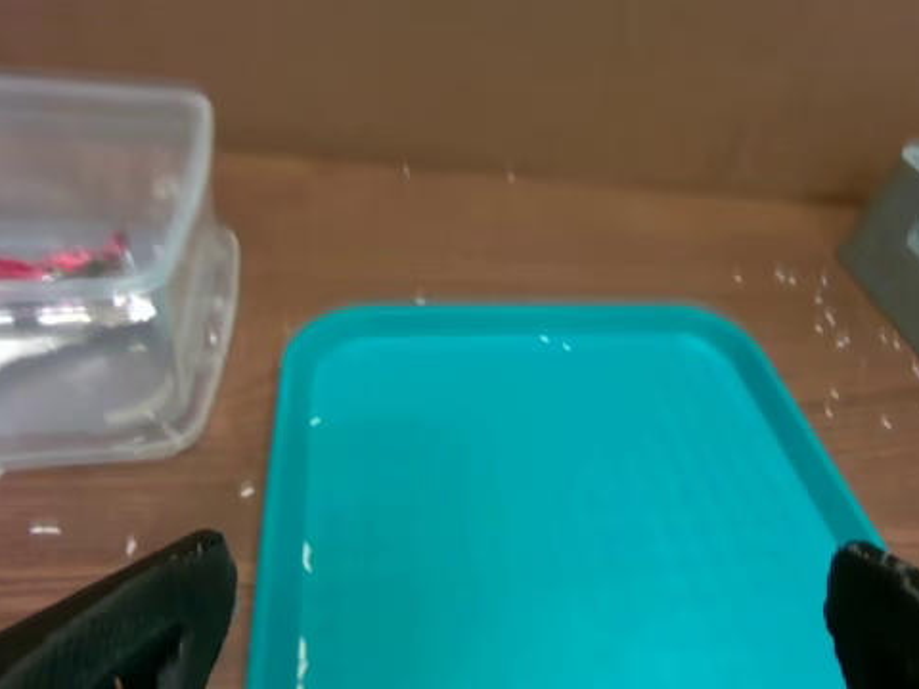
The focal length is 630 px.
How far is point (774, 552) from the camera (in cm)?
32.3
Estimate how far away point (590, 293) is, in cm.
46.4
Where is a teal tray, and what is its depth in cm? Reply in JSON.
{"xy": [563, 513], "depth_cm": 31.8}
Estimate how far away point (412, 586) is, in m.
0.277
